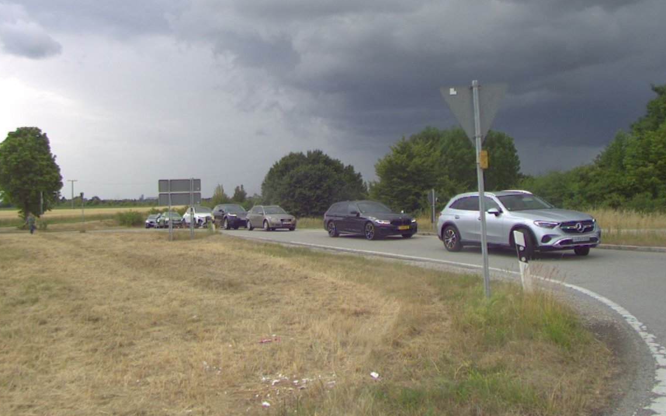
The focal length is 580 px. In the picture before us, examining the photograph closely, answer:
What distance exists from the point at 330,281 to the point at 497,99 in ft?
17.0

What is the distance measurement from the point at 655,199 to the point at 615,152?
18.2 ft

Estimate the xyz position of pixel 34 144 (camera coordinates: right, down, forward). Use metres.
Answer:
(-24.69, -5.06, 45.39)

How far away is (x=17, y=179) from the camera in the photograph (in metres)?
43.6

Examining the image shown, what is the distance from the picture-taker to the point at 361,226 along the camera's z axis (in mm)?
22915

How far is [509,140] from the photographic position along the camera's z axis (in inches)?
1909

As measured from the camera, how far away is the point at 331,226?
25064mm

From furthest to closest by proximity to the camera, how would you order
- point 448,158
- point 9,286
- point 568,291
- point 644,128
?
point 448,158, point 644,128, point 9,286, point 568,291

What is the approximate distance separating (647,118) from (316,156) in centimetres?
3532

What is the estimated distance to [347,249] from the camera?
18655 mm

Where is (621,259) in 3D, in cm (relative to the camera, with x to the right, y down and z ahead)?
(617, 105, 1343)

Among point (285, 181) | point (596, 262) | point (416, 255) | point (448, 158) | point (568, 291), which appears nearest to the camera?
point (568, 291)

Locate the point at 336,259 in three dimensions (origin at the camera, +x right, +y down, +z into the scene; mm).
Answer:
(51, 1261, 15076)

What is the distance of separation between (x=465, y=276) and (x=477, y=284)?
106 centimetres

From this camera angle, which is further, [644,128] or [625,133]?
[644,128]

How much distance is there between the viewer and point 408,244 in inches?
752

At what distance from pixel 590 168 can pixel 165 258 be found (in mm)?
34263

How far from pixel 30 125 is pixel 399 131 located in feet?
99.1

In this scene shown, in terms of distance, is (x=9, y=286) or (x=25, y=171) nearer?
(x=9, y=286)

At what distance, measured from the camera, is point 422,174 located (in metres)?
44.8

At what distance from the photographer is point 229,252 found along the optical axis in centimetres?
1849

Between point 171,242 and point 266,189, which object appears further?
point 266,189

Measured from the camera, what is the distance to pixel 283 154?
72.3 m
